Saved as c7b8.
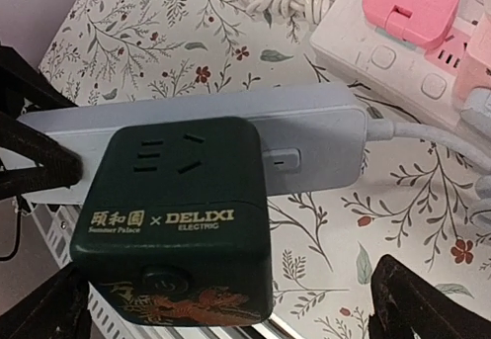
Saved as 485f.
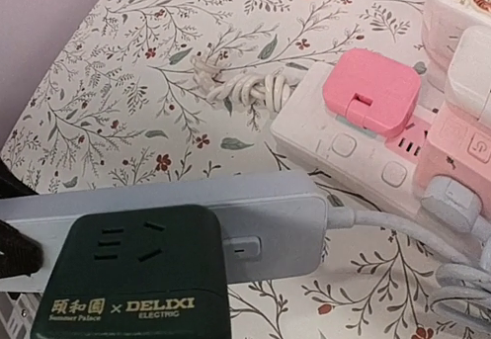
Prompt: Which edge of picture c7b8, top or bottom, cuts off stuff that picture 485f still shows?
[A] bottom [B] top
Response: B

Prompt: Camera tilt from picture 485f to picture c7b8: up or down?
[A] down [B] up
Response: A

